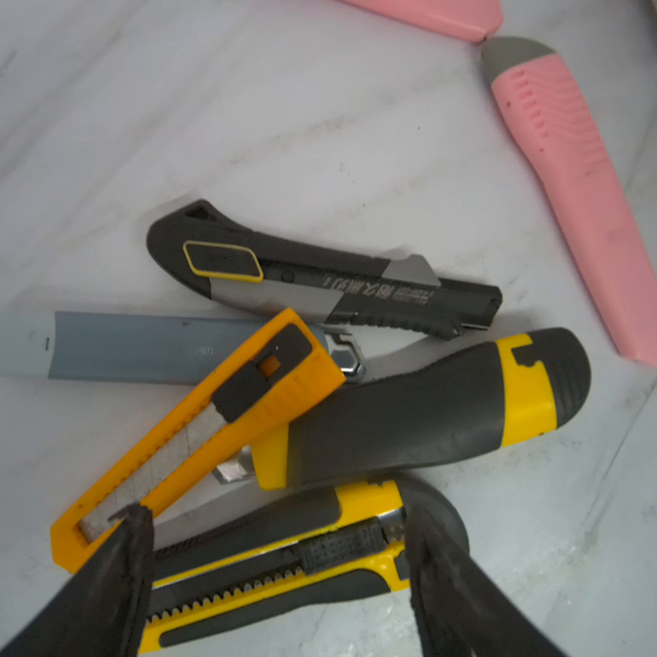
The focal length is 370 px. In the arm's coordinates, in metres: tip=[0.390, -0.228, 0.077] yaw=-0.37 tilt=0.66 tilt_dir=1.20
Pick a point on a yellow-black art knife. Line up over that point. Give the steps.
Yellow-black art knife: pixel (272, 574)
Where the gripper would land: (282, 480)
Error right in the image ≈ -0.004 m
Error up in the image ≈ -0.034 m
Image right, in the arm's axes = (cos(yaw), sin(yaw)) = (cos(-0.37), sin(-0.37)) = (0.932, -0.362)
Image up, in the arm's axes = (-sin(yaw), cos(yaw)) = (0.362, 0.932)
Move = error right * image right + error up * image up = -0.004 * (0.932, -0.362) + (-0.034) * (0.362, 0.932) = (-0.016, -0.030) m
Goal = tip + move = (0.390, -0.228) + (-0.016, -0.030) = (0.374, -0.258) m
Distance to move = sqrt((-0.016)^2 + (-0.030)^2) = 0.034 m
Already lined up (within 0.02 m)? 0.034 >= 0.02, so no
